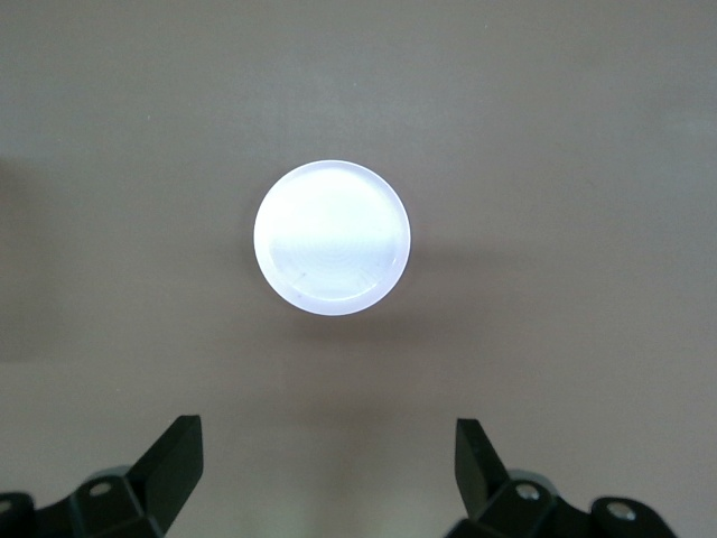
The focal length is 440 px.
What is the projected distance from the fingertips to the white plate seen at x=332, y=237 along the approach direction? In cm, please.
36.2 centimeters

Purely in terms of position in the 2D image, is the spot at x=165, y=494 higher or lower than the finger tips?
lower

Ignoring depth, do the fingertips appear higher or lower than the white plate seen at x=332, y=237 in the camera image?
lower

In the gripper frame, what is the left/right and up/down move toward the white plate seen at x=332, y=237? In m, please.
0.020 meters left and 0.058 meters up

